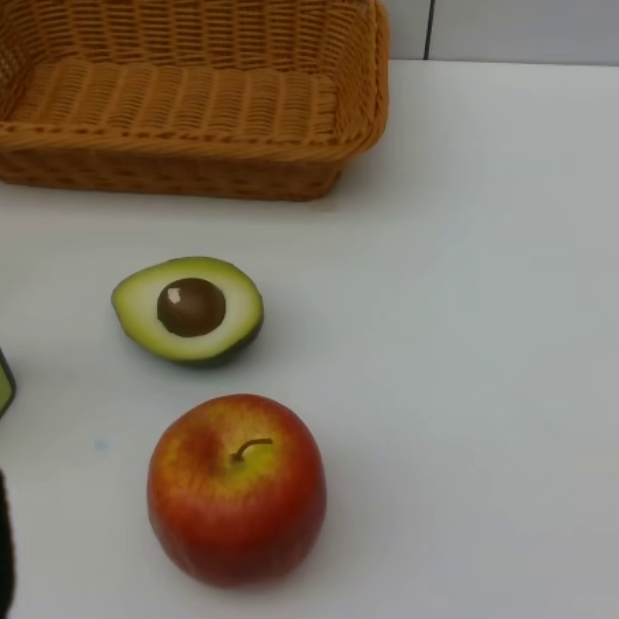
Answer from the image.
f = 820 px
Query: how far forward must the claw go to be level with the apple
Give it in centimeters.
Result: 18 centimetres
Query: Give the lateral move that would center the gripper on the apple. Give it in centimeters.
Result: 3 centimetres to the left
